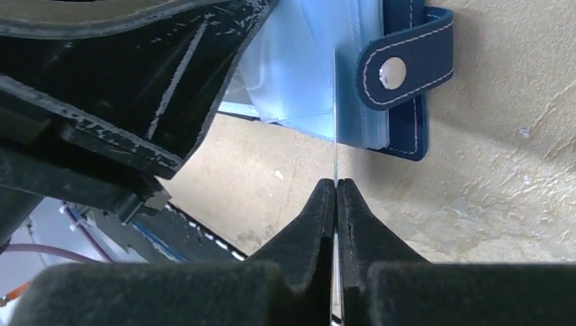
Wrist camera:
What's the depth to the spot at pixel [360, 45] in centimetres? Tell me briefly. That's 15.8 cm.
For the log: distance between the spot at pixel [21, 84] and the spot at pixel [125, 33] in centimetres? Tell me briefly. I'd say 3.3 cm.
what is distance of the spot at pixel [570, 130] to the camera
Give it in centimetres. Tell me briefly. It's roughly 12.9 cm from the lens.
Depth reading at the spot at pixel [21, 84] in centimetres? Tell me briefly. 12.0 cm from the camera.
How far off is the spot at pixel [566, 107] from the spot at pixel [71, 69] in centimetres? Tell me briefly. Around 15.4 cm, point to point.
